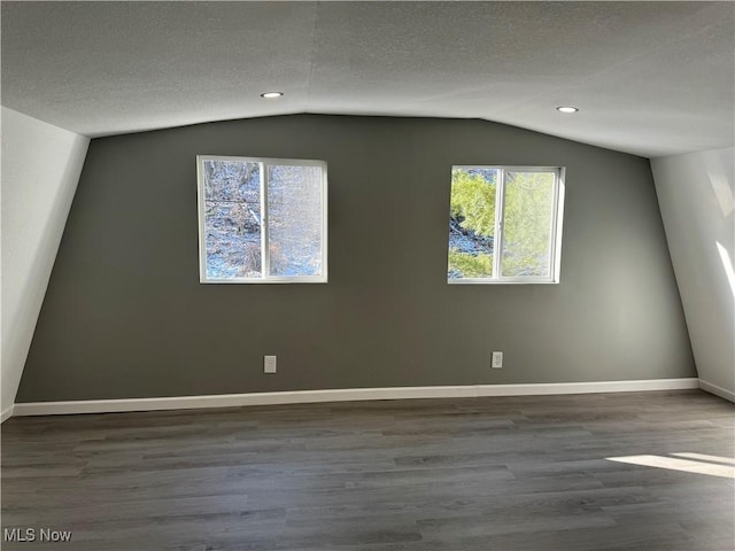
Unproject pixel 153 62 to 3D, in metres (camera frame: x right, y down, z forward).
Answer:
(-0.83, -0.82, 1.89)

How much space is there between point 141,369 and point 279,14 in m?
2.83

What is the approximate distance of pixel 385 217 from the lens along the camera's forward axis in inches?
146

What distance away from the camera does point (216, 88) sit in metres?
2.46

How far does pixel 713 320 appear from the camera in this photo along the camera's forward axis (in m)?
3.80

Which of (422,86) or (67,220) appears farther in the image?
(67,220)

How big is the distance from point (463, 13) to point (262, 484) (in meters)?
2.37

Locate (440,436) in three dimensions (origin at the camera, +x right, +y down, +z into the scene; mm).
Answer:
(477, 1056, 3215)

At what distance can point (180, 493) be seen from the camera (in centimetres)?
252

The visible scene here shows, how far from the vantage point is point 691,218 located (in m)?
3.69

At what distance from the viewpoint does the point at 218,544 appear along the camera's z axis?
83.7 inches

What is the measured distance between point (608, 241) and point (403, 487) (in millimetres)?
2623

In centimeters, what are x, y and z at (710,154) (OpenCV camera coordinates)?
(229, -81, 328)

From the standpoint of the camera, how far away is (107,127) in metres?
3.01

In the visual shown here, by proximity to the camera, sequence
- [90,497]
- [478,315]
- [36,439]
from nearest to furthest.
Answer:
[90,497], [36,439], [478,315]

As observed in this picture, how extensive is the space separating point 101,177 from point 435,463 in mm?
2881

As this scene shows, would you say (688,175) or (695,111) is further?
(688,175)

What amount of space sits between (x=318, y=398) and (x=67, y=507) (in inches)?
69.9

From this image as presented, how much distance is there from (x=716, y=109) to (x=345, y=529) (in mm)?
2749

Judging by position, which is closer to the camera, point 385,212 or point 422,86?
point 422,86

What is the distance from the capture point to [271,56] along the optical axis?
2033 millimetres

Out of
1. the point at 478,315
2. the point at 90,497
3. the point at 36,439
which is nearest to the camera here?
the point at 90,497

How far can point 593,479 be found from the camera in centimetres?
270
